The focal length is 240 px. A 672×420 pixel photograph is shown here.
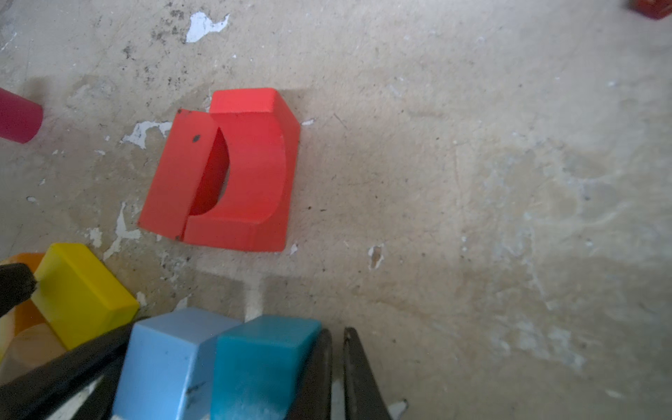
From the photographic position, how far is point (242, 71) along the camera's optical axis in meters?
0.136

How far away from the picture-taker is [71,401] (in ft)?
0.405

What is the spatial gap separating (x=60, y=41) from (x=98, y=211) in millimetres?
143

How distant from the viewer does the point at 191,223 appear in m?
0.091

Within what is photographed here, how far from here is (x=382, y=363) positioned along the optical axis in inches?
3.73

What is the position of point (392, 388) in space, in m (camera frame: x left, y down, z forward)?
(-0.022, 0.066, 0.093)

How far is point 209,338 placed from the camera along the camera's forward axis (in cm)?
8.7

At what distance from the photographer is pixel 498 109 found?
0.331 feet

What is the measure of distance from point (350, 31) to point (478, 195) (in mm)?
101

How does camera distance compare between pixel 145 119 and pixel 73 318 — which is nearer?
pixel 73 318

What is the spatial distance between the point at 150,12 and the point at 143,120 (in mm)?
77

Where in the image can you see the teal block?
(261, 356)

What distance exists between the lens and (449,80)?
108 mm

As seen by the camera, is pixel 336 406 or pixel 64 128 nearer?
pixel 336 406

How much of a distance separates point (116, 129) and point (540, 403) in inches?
9.80

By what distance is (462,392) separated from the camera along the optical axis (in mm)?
87

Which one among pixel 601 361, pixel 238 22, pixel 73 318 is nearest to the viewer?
pixel 601 361

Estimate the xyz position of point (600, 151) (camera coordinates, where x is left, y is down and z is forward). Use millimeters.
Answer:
(-101, -21, 90)
